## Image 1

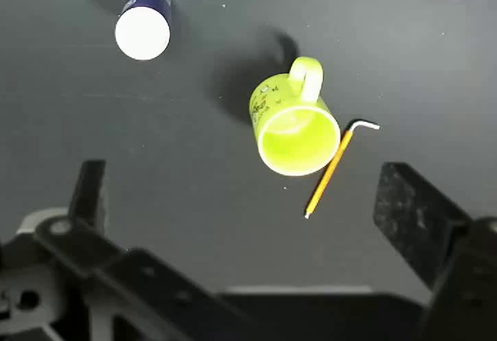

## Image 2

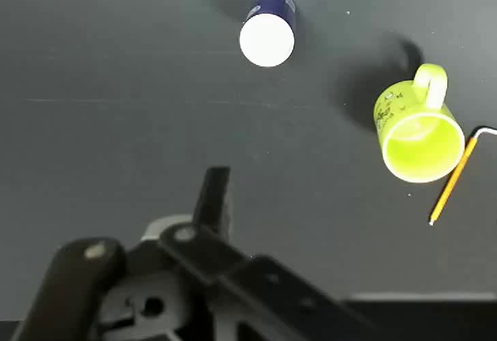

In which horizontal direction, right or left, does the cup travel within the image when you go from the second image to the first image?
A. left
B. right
A
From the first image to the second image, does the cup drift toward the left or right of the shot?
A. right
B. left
A
